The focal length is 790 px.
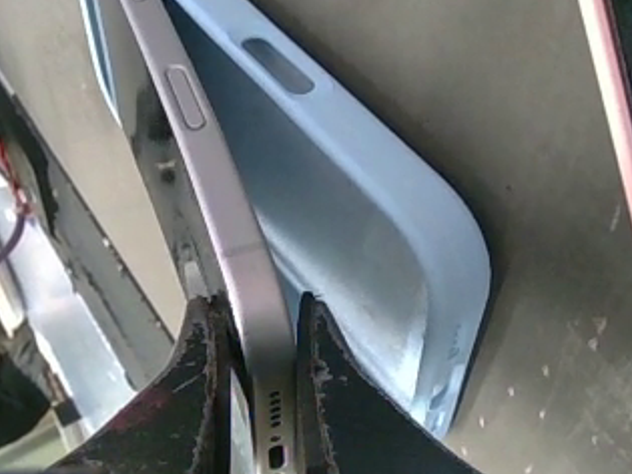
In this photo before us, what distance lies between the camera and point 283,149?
15.1 centimetres

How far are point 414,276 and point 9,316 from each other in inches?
35.75

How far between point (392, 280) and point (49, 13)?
22.6cm

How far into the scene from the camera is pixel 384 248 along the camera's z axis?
13.8cm

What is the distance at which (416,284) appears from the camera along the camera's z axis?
0.412 feet

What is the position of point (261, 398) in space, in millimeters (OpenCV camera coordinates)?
(-7, 20, 97)

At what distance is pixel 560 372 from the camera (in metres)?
0.125

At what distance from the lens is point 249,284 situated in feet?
0.366

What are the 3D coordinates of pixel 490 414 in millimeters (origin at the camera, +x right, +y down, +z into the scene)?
(33, 33, 149)

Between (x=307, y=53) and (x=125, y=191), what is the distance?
0.610ft

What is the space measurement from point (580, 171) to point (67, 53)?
25.2 centimetres

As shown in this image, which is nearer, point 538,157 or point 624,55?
point 624,55

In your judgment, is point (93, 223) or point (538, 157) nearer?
point (538, 157)

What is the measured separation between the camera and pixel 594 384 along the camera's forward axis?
11.9 cm

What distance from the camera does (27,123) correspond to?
451 millimetres

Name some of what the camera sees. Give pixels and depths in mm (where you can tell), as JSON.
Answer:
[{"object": "phone", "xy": [207, 183], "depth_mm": 121}, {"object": "case", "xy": [368, 233]}]

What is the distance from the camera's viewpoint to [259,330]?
11.0 cm

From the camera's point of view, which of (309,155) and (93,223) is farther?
(93,223)
